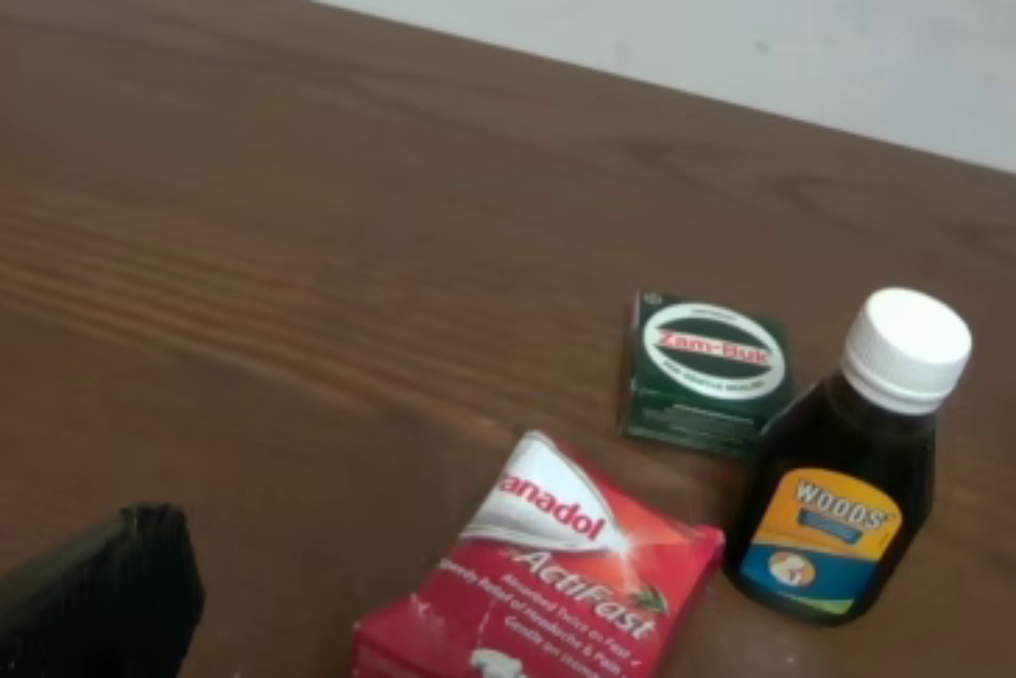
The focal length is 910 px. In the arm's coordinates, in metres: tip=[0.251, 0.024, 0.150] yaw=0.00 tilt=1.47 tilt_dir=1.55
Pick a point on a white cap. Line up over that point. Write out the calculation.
White cap: at (905, 361)
Where the gripper would land: below the picture
Error right in the picture ≈ 0.091 m
Error up in the picture ≈ 0.114 m
Picture right, in the arm's axes = (cos(yaw), sin(yaw)) = (cos(0.00), sin(0.00)) = (1.000, 0.000)
Picture up, in the arm's axes = (-sin(yaw), cos(yaw)) = (0.000, 1.000)
Move = error right × picture right + error up × picture up = 0.091 × (1.000, 0.000) + 0.114 × (0.000, 1.000) = (0.091, 0.114) m
New position = tip + move = (0.251, 0.024) + (0.091, 0.114) = (0.342, 0.138) m
Length of the move = √(0.091² + 0.114²) = 0.146 m
Lined up before moving (within 0.02 m)? 0.146 ≥ 0.02, so no
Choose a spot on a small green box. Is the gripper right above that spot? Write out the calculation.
Small green box: at (713, 380)
Where the gripper would land: below the picture
Error right in the picture ≈ 0.072 m
Error up in the picture ≈ 0.191 m
Picture right, in the arm's axes = (cos(yaw), sin(yaw)) = (cos(0.00), sin(0.00)) = (1.000, 0.000)
Picture up, in the arm's axes = (-sin(yaw), cos(yaw)) = (0.000, 1.000)
Move = error right × picture right + error up × picture up = 0.072 × (1.000, 0.000) + 0.191 × (0.000, 1.000) = (0.072, 0.191) m
New position = tip + move = (0.251, 0.024) + (0.072, 0.191) = (0.323, 0.215) m
Length of the move = √(0.072² + 0.191²) = 0.204 m
Lined up (within 0.02 m)? 0.204 ≥ 0.02, so no
